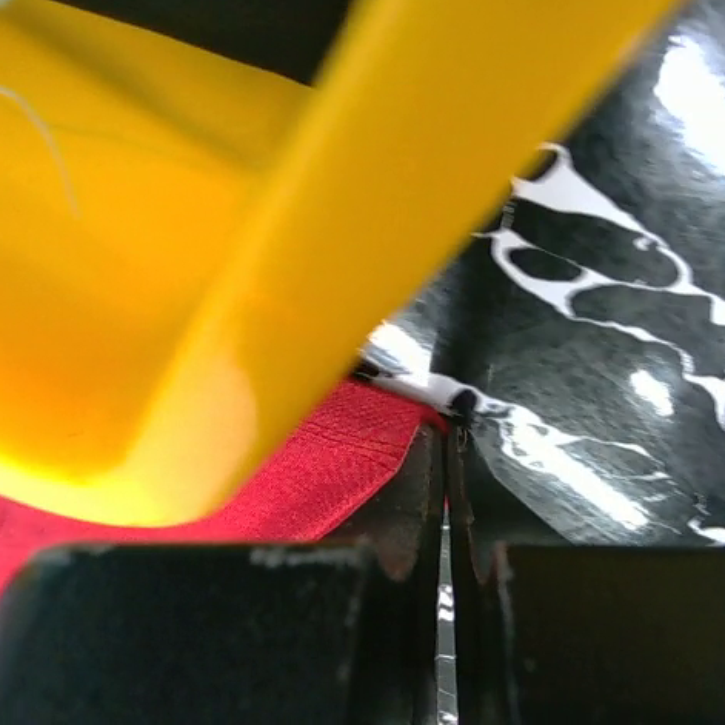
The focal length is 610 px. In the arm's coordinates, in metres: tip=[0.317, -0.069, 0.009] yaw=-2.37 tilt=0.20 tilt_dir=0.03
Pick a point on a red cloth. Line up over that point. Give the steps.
Red cloth: at (348, 447)
Where the gripper would land: (447, 431)
Error right in the image: about -0.025 m
Error up in the image: about -0.004 m
Image right, in the arm's axes = (cos(yaw), sin(yaw)) = (cos(-2.37), sin(-2.37)) = (-0.717, -0.697)
Image up, in the arm's axes = (-sin(yaw), cos(yaw)) = (0.697, -0.717)
Move = error right * image right + error up * image up = -0.025 * (-0.717, -0.697) + (-0.004) * (0.697, -0.717) = (0.015, 0.020) m
Target = tip + move = (0.317, -0.069) + (0.015, 0.020) = (0.332, -0.049) m
Distance to move = sqrt(0.015^2 + 0.020^2) = 0.025 m
Lined up to begin with (within 0.02 m)? 0.025 >= 0.02, so no
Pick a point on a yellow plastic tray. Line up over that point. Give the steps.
Yellow plastic tray: at (163, 293)
Where the gripper would land: (447, 431)
Error right in the image: about -0.030 m
Error up in the image: about 0.070 m
Image right, in the arm's axes = (cos(yaw), sin(yaw)) = (cos(-2.37), sin(-2.37)) = (-0.717, -0.697)
Image up, in the arm's axes = (-sin(yaw), cos(yaw)) = (0.697, -0.717)
Move = error right * image right + error up * image up = -0.030 * (-0.717, -0.697) + 0.070 * (0.697, -0.717) = (0.070, -0.029) m
Target = tip + move = (0.317, -0.069) + (0.070, -0.029) = (0.387, -0.098) m
Distance to move = sqrt(0.070^2 + (-0.029)^2) = 0.076 m
Lined up to begin with (within 0.02 m)? 0.076 >= 0.02, so no
